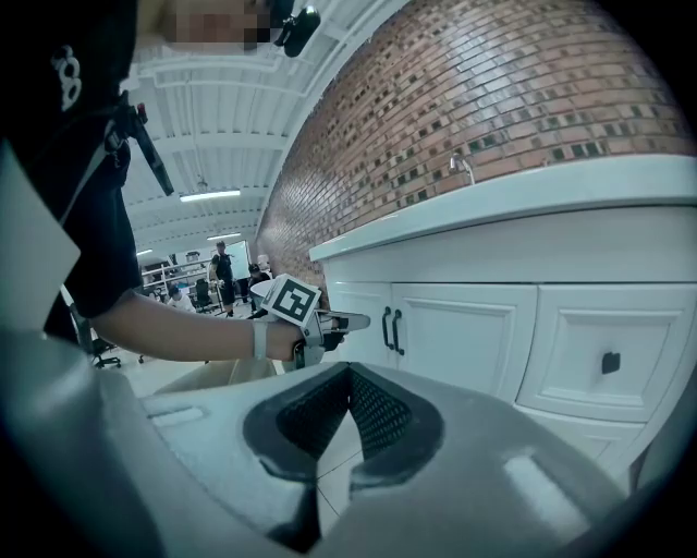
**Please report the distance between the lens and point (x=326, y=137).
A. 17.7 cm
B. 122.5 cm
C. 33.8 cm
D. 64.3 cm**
B.

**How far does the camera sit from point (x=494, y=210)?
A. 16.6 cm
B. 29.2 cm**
A.

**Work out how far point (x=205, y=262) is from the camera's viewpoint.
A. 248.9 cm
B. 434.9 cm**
B.

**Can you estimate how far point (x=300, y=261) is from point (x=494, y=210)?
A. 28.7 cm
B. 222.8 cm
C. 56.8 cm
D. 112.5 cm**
B.

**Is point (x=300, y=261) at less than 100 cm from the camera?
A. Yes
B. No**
B.

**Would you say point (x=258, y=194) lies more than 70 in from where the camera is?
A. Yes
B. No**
A.

